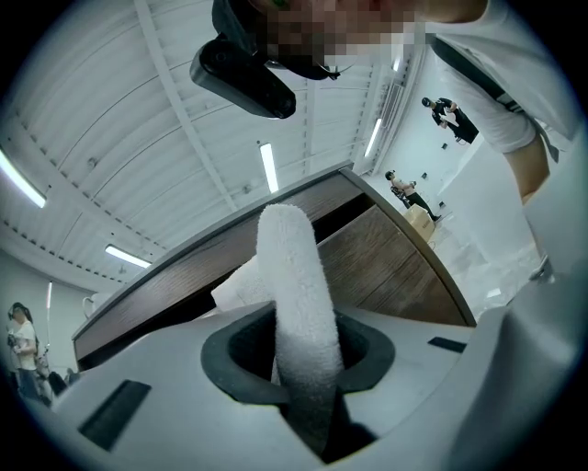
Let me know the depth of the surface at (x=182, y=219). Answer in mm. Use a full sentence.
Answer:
The distance between the lens and the surface at (x=182, y=219) is 2560 millimetres.
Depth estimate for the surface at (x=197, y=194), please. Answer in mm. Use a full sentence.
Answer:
The depth of the surface at (x=197, y=194) is 2408 millimetres.
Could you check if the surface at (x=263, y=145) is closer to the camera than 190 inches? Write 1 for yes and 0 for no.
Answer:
1
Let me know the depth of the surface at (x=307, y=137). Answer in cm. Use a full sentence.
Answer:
The surface at (x=307, y=137) sits 282.6 centimetres from the camera.
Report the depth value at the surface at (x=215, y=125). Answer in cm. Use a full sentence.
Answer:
Seen from the camera, the surface at (x=215, y=125) lies at a depth of 165.9 centimetres.
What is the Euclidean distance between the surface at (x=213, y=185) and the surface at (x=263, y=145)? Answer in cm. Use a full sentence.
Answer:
The actual distance between the surface at (x=213, y=185) and the surface at (x=263, y=145) is close to 129.5 centimetres.
